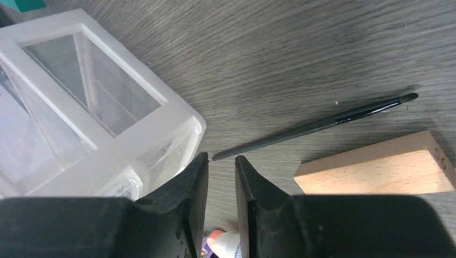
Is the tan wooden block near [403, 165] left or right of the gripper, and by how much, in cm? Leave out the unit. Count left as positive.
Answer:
-8.5
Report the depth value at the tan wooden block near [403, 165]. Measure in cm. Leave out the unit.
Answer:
10.6
